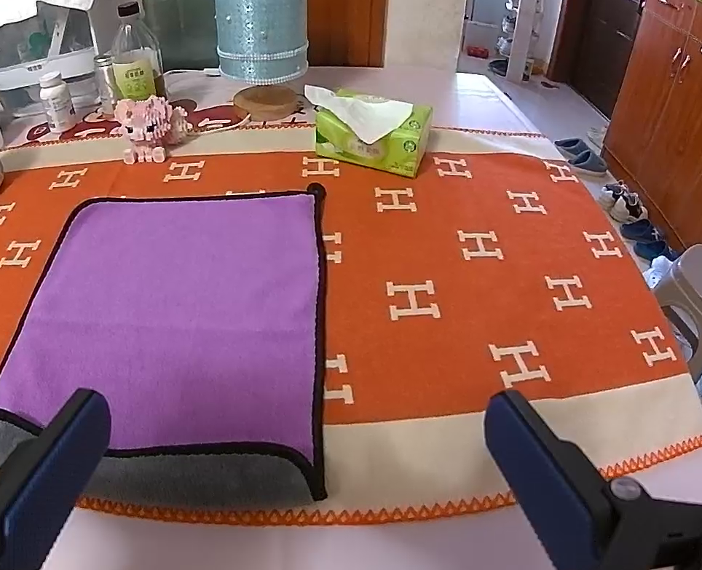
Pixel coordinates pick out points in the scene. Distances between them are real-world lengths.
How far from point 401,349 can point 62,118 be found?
2.089 ft

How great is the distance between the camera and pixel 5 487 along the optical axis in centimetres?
6.1

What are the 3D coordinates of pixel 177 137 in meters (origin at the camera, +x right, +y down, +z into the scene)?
(-0.236, -0.202, 0.555)

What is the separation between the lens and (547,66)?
2849 mm

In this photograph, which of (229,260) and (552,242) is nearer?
(229,260)

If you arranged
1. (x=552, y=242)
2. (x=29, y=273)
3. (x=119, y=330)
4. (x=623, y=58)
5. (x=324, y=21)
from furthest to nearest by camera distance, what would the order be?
1. (x=623, y=58)
2. (x=324, y=21)
3. (x=552, y=242)
4. (x=29, y=273)
5. (x=119, y=330)

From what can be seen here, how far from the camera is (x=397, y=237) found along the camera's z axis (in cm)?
46.6

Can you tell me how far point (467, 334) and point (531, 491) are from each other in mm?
303

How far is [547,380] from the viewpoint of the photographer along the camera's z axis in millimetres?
359

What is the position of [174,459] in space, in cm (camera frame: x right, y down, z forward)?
(-11.7, 12.2, 27.1)

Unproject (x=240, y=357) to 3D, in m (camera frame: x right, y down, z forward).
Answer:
(-0.089, 0.060, 0.351)

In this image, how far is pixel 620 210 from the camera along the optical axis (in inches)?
68.07

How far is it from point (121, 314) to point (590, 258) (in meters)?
0.503

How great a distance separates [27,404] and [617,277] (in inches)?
23.92

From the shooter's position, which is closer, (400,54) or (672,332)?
(672,332)

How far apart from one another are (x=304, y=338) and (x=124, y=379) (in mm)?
155

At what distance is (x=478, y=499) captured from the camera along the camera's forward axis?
11.37 inches

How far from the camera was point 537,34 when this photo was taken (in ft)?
8.648

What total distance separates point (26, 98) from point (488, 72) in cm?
294.2

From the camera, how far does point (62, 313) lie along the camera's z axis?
1.169 feet

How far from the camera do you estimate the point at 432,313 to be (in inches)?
15.80

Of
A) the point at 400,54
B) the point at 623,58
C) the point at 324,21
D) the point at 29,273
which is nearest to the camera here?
the point at 29,273

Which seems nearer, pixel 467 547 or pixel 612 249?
pixel 467 547
